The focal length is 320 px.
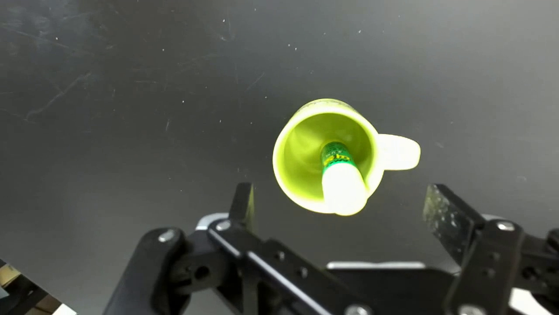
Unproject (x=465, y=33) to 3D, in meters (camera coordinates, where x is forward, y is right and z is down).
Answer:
(0.302, 0.174, -0.119)

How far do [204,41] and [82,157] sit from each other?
20.6 centimetres

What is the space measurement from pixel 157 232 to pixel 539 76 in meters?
0.362

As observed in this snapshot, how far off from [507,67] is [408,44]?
0.095m

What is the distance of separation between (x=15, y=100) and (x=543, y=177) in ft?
1.929

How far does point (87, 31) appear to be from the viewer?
34.4 cm

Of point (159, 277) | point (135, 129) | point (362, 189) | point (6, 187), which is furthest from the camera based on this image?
point (6, 187)

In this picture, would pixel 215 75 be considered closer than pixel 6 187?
Yes

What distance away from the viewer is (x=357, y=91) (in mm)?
327

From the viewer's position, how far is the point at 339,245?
0.375 metres

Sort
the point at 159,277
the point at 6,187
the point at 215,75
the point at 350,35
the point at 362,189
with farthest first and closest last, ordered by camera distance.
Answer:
1. the point at 6,187
2. the point at 215,75
3. the point at 350,35
4. the point at 362,189
5. the point at 159,277

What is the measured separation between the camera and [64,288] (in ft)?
1.449

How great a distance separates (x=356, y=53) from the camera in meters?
0.318

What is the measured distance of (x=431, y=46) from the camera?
0.309 meters

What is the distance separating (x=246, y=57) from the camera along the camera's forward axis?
33.2 centimetres

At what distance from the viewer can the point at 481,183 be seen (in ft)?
1.106

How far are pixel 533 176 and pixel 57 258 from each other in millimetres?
578

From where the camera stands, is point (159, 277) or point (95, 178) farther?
point (95, 178)

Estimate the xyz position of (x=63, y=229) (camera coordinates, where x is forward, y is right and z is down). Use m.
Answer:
(0.415, -0.282, 0.091)

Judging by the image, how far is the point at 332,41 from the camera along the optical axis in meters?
0.318

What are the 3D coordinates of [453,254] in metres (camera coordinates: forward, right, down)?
(0.137, 0.073, 0.040)

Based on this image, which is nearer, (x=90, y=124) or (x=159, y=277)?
(x=159, y=277)

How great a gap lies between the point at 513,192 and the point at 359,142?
0.174m
